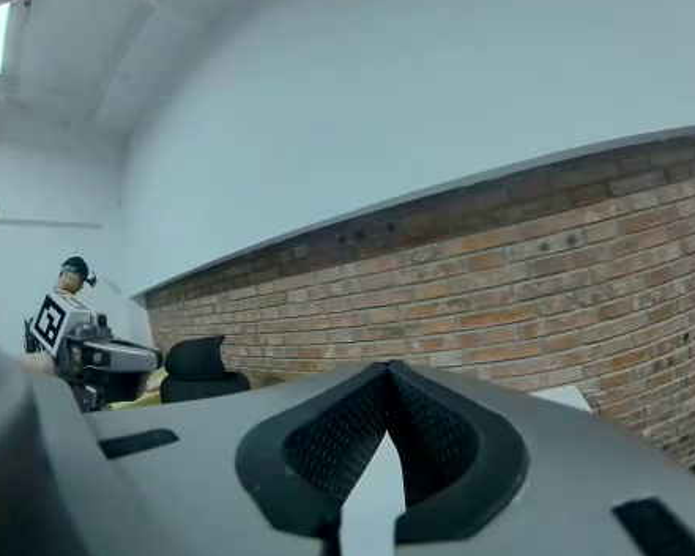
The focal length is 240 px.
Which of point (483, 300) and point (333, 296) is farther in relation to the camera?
point (333, 296)

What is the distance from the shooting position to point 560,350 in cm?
53.9

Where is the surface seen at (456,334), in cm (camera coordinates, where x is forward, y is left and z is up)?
(69.9, -33.6, -18.6)

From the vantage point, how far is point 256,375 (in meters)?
1.224

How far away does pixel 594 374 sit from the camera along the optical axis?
483 millimetres

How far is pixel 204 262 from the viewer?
111.1 cm

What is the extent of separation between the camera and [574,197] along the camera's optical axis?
0.469 m

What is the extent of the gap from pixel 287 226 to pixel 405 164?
445 mm

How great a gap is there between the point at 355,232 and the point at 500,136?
0.553 metres

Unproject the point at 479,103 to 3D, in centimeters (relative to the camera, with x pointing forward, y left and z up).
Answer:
(45.6, -33.1, 45.0)

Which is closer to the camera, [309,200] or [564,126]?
[564,126]

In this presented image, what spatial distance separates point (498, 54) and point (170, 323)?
2490 mm

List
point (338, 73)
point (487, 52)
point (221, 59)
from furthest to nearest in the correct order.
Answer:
point (221, 59), point (338, 73), point (487, 52)

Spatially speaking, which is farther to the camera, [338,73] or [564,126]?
[338,73]

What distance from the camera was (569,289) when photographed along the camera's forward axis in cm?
51.1

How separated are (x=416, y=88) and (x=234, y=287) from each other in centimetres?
120.5

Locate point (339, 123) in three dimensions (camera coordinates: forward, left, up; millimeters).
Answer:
(669, 38, 487)

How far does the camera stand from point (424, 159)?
1.815 ft

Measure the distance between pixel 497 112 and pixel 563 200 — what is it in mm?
321

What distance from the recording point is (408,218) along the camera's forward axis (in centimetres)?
73.4

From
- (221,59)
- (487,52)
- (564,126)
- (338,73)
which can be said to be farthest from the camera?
(221,59)

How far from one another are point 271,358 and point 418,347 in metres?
0.719

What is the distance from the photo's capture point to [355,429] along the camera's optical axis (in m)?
0.082
